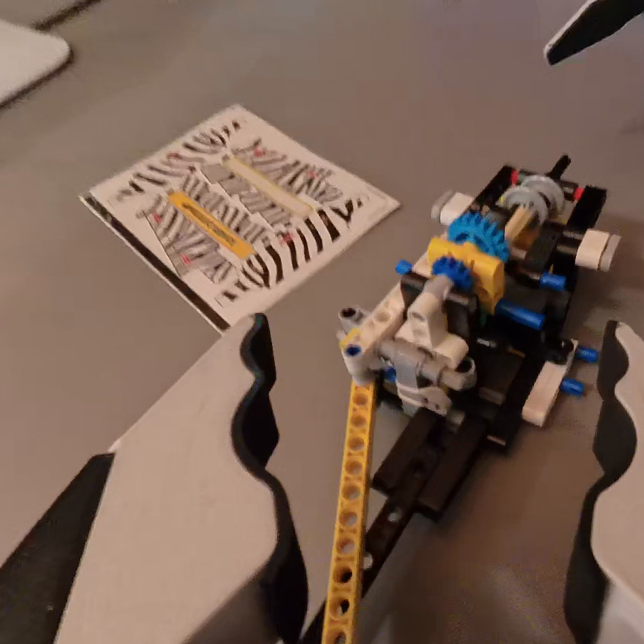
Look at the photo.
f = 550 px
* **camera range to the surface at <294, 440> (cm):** 21
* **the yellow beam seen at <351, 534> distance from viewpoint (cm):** 15
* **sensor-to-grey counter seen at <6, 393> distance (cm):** 26
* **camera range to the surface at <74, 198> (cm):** 34
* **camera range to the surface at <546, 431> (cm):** 18
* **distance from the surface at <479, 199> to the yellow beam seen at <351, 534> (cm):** 13
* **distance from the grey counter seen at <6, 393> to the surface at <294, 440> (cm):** 13
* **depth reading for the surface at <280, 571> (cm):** 7
